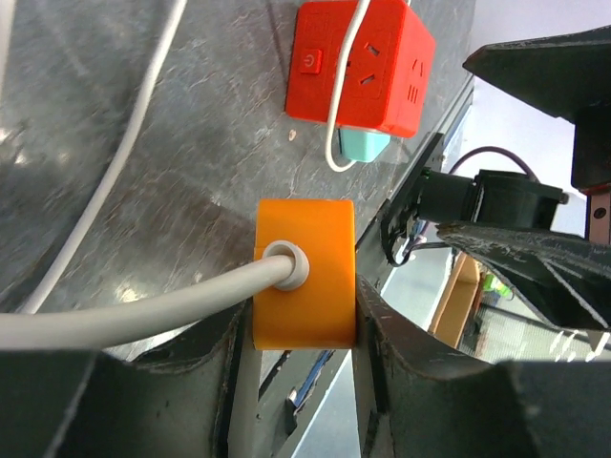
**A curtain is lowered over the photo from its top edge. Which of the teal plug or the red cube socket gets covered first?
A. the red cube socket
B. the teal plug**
A.

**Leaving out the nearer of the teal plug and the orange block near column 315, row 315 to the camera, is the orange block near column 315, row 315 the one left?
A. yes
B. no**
B.

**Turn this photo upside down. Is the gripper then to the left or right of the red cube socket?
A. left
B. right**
B.

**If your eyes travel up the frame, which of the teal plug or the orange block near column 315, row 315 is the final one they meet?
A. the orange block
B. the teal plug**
B.

